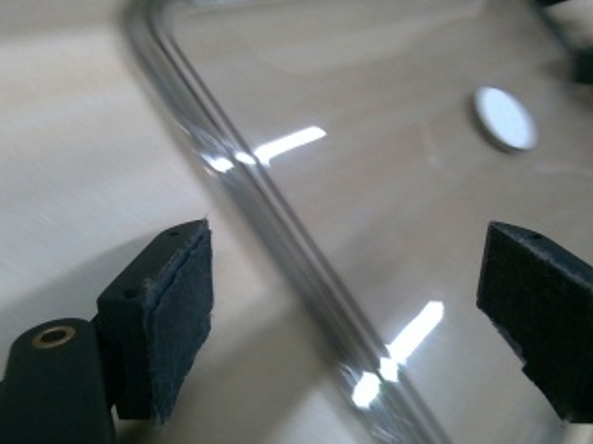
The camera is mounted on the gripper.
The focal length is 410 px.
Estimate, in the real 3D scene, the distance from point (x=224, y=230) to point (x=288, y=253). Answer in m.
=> 0.020
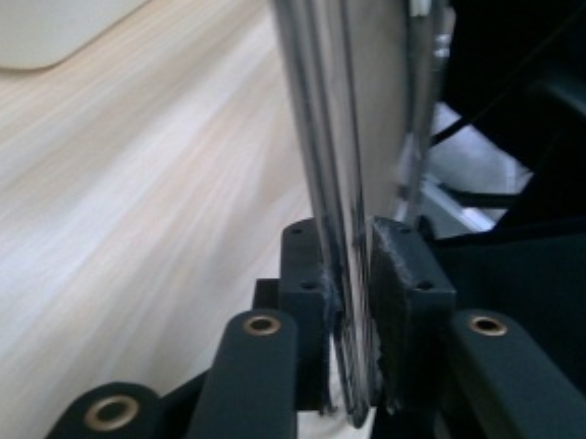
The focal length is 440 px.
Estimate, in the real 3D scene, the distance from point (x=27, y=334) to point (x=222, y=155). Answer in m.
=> 0.094
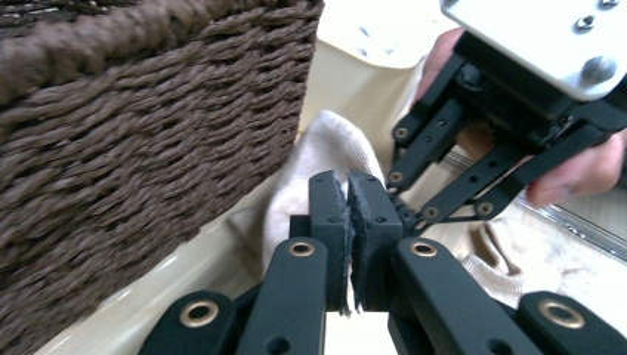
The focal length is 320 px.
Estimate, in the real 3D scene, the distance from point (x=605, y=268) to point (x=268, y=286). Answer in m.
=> 0.250
